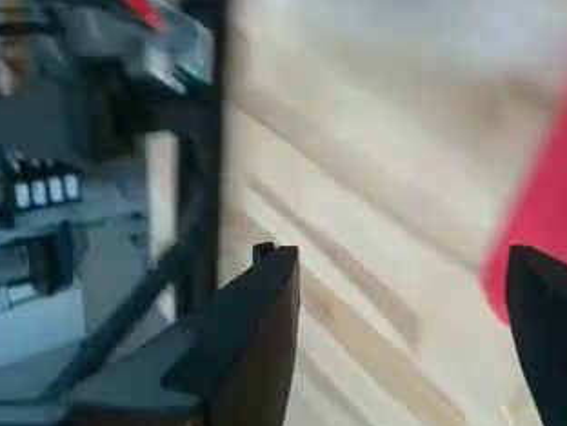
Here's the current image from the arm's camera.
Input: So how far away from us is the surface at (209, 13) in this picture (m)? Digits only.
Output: 0.522
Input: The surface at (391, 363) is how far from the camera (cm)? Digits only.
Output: 44.1
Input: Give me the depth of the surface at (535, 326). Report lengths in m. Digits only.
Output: 0.095
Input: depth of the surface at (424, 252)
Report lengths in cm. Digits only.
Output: 38.4
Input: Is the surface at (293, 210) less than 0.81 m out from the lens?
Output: yes
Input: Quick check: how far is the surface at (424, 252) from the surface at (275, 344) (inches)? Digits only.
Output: 12.4
